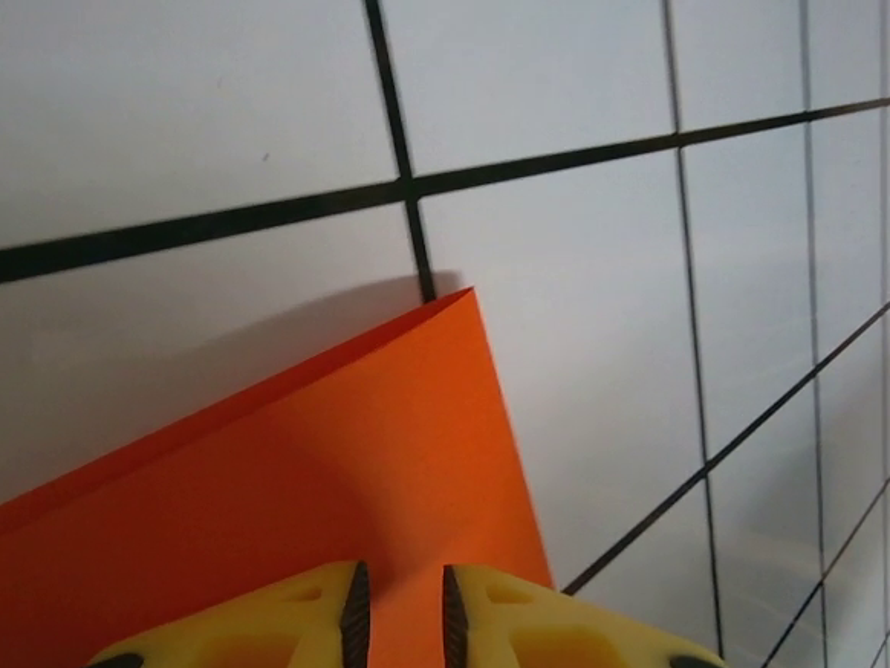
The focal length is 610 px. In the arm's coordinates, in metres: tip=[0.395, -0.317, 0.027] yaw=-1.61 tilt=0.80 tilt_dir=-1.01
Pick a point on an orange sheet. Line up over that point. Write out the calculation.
Orange sheet: pixel (372, 451)
Spot straight below the gripper: (369, 572)
Gap right in the image ≈ 0.000 m
Gap up in the image ≈ 0.021 m
Image right, in the arm's axes = (cos(yaw), sin(yaw)) = (cos(-1.61), sin(-1.61)) = (-0.039, -0.999)
Image up, in the arm's axes = (-sin(yaw), cos(yaw)) = (0.999, -0.039)
Move = gap right · image right + gap up · image up = 0.000 · (-0.039, -0.999) + 0.021 · (0.999, -0.039) = (0.021, -0.001) m
New position = tip + move = (0.395, -0.317) + (0.021, -0.001) = (0.416, -0.318) m
Distance to move = √(0.021² + (-0.001)²) = 0.021 m
Lined up to begin with (within 0.02 m)? 0.021 ≥ 0.02, so no
